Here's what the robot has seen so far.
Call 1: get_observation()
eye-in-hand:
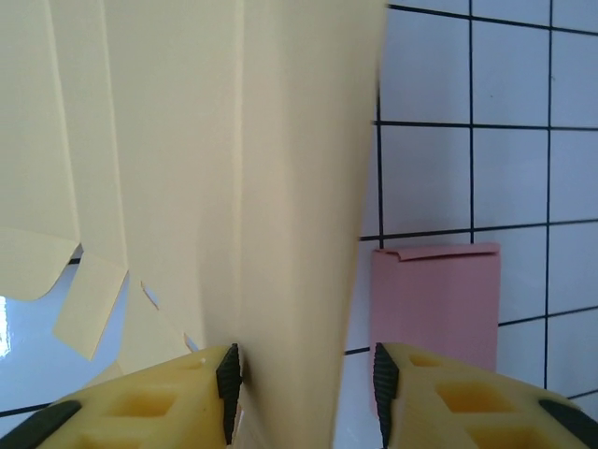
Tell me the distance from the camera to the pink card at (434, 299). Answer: 0.299 meters
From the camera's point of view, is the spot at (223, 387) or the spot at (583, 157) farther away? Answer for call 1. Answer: The spot at (583, 157)
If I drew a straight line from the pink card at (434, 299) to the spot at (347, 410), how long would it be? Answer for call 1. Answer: 0.128 meters
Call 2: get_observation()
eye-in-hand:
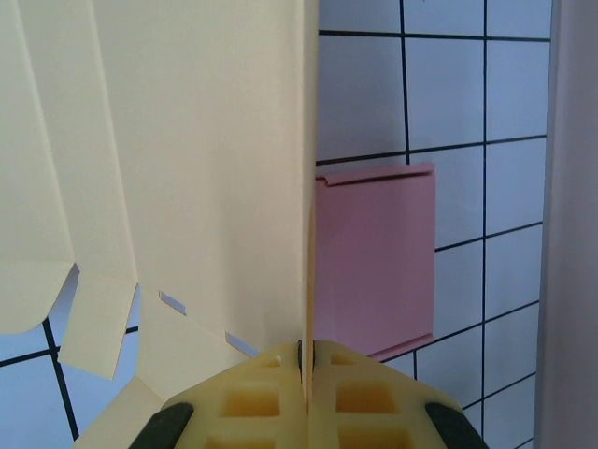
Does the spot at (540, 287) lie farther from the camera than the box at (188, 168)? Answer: Yes
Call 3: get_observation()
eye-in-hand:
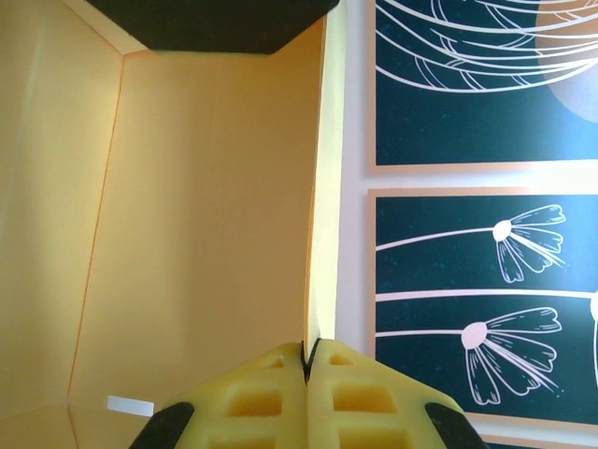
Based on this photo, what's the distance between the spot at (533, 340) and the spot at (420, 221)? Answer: 0.221 meters
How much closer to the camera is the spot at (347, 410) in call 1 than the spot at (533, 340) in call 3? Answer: 0.166 meters
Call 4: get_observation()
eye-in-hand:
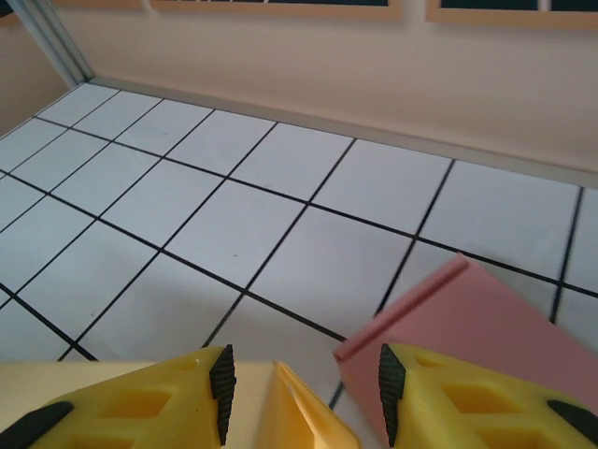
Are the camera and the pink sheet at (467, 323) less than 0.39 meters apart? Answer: Yes
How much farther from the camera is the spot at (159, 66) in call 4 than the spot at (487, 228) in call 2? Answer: 0.144 meters
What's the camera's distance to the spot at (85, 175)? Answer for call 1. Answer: 0.173 meters
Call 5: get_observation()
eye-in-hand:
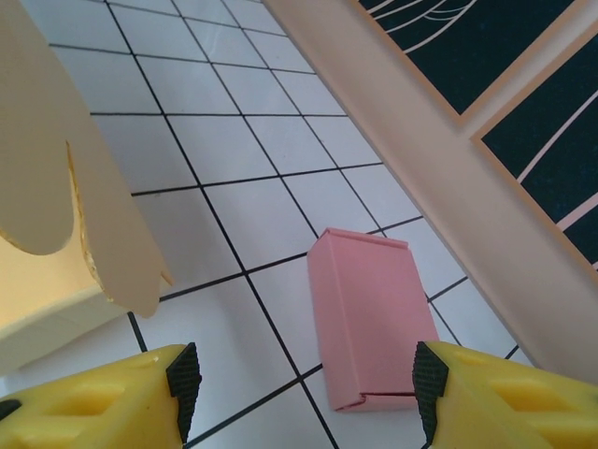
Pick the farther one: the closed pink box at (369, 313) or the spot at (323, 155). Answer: The spot at (323, 155)
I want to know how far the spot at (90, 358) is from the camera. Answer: 0.235 meters
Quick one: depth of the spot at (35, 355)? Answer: 0.214 meters
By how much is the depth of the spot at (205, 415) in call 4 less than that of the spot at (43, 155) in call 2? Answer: 0.098 meters
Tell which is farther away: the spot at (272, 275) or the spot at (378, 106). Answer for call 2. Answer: The spot at (378, 106)
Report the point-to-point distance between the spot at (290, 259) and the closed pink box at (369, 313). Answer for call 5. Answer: 0.094 meters
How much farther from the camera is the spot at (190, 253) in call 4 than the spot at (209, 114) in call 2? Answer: 0.217 meters
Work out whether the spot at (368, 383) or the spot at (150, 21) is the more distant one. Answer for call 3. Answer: The spot at (150, 21)
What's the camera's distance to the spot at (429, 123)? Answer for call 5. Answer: 0.529 meters
